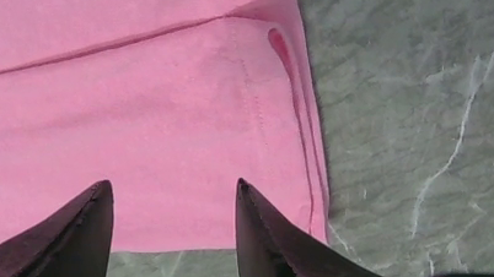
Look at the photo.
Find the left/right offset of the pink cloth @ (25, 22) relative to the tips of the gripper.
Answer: Left 6.3 cm
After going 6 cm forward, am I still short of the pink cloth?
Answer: Yes
